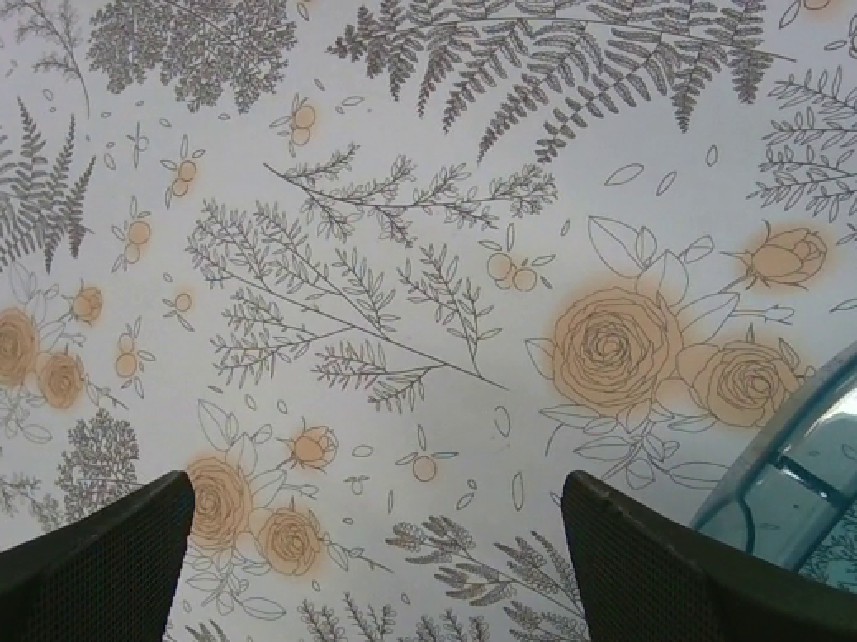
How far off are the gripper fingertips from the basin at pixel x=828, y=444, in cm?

Approximately 9.0 centimeters.

